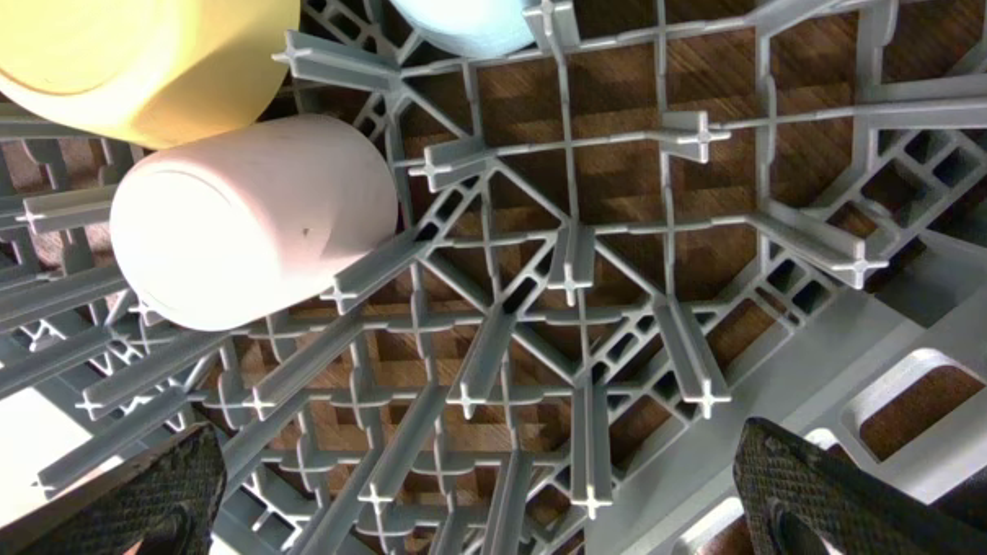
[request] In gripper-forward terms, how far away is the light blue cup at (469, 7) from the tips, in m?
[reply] about 0.102 m
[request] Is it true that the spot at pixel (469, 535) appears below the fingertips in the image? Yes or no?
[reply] yes
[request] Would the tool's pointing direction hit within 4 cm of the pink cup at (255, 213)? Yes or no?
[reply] no
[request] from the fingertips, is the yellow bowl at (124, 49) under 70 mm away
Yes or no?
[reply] no
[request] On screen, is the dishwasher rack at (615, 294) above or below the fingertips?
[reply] above
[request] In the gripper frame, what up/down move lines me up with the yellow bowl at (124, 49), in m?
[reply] 0.060 m up
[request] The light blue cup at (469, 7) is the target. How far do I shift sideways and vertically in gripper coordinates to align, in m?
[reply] 0.004 m to the left and 0.071 m up
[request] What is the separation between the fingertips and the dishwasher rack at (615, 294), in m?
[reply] about 0.160 m
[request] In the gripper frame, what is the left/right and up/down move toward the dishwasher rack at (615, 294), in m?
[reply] 0.061 m to the right and 0.047 m down
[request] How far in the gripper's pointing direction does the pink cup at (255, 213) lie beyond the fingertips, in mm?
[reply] about 72 mm
